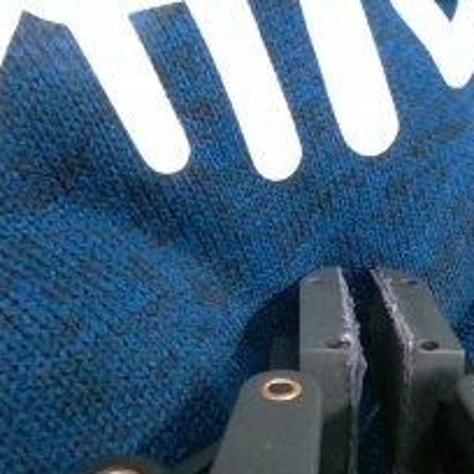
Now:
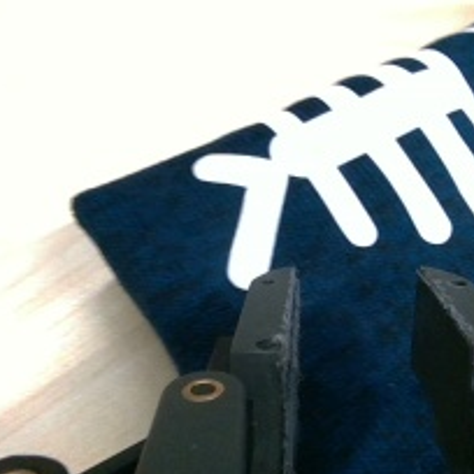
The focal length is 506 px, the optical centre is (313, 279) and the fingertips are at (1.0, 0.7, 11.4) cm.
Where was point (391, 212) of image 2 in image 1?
[214, 120]
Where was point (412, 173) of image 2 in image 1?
[258, 54]
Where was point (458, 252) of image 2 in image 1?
[305, 194]
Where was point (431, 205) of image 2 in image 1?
[280, 118]
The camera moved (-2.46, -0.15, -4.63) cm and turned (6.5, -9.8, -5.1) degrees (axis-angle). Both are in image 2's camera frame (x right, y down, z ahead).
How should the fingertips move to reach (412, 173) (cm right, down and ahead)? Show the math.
Match in image 1: (258, 54)
Lens distortion: small
Corrected for the turn = (258, 54) rotated by (-6.5, 9.8, 5.1) degrees = (362, 120)
Shift in y = 120 - 173 = -53 px
Pixels from centre = 120 - 279 = -159 px
Depth = (focal length * move down - pixels from centre * move ahead) / shift = (506 * (-0.15) - (-159) * (-4.63)) / (-53) = (-75.9 - 736.17) / (-53) = -812.07 / (-53) = 15.3 cm
Right of the camera = (x - centre x) * depth / focal length = (412 - 313) * 15.3 / 506 = 3.0 cm
Down from the camera = (y - centre y) * depth / focal length = (173 - 279) * 15.3 / 506 = -3.2 cm
From the fingertips = (right, down, depth) - fingertips = (3.0, -3.2, 15.3) - (1.0, 0.7, 11.4) = (2.0, -3.9, 3.9) cm
Is that point where the fingertips would close? no
